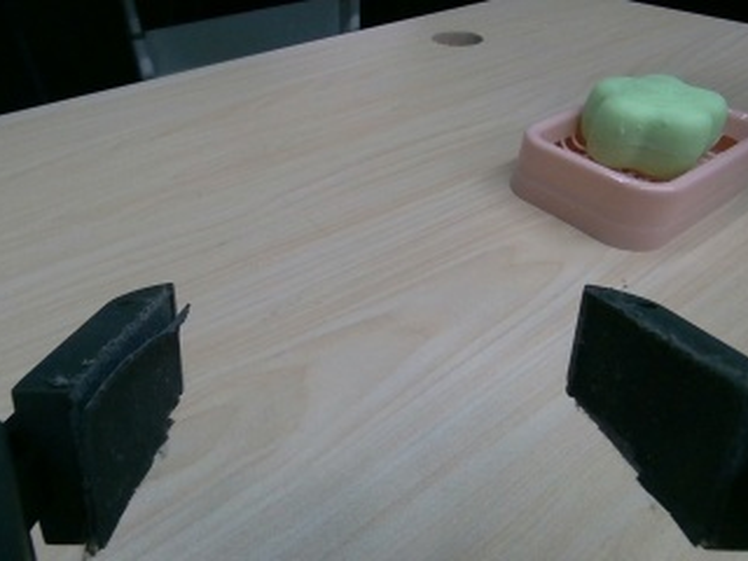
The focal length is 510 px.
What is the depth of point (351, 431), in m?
0.180
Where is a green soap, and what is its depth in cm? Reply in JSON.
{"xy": [653, 120], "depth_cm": 24.6}
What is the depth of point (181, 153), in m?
0.333
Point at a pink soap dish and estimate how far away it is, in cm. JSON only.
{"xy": [632, 209], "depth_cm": 23.6}
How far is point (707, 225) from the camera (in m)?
0.262
